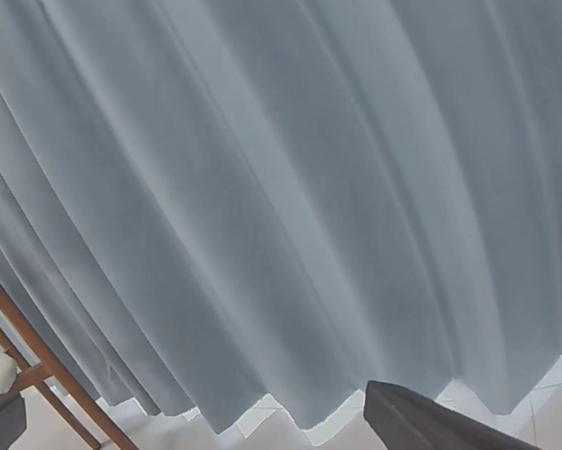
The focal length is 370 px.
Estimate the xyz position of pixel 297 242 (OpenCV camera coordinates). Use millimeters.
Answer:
(25, 25, 556)

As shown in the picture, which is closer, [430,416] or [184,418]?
[430,416]

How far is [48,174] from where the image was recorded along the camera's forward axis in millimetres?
556

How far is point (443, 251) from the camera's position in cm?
47.2

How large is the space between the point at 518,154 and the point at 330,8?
0.276 meters

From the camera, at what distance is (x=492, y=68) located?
1.268ft

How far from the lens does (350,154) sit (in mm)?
475

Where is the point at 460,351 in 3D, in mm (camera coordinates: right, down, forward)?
(296, 201, 574)

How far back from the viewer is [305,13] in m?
0.434

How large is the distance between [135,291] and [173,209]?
218mm

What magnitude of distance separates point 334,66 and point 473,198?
9.00 inches

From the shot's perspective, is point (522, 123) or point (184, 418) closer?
point (522, 123)

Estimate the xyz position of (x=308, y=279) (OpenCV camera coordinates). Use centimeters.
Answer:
(4.6, 9.0, 62.0)

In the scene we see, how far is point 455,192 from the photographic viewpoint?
15.23 inches

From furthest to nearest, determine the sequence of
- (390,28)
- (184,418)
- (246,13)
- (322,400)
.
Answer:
(184,418) → (322,400) → (246,13) → (390,28)

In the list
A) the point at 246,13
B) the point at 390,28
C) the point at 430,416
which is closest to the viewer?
the point at 430,416

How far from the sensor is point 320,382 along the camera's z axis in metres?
0.673

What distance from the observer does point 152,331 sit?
0.659 meters

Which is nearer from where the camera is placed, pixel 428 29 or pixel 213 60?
pixel 428 29

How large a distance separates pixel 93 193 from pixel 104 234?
0.076 meters

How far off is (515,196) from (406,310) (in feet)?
0.709

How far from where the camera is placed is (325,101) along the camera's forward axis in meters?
0.455

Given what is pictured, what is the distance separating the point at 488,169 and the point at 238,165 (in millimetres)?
336
